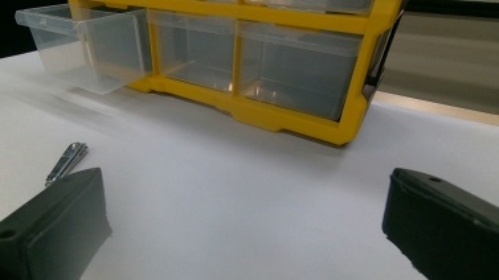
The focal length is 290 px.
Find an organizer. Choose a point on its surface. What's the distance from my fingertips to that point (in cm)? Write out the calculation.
Where the fingertips would meet: pixel (240, 175), depth ≈ 11.2 cm
Organizer: pixel (277, 61), depth ≈ 28.6 cm
Ahead = object depth − fingertip depth = 28.6 − 11.2 = 17.4 cm
Right of the fingertips ≈ 5.0 cm
Down from the fingertips ≈ -10.3 cm
Straight-line distance = √(ahead² + right² + down²) = √(17.4² + 5.0² + (-10.3)²) = 20.8 cm
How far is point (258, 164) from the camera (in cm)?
26.2
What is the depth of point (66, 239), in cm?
6.8
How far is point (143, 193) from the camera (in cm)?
22.9
